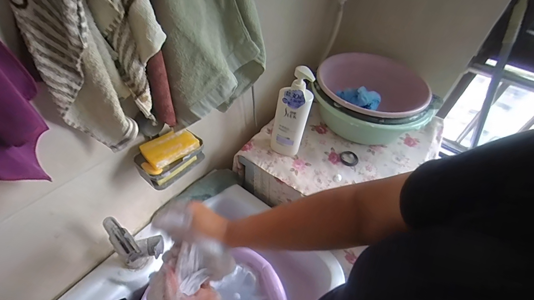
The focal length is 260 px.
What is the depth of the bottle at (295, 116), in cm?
69.2
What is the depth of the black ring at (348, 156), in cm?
79.6
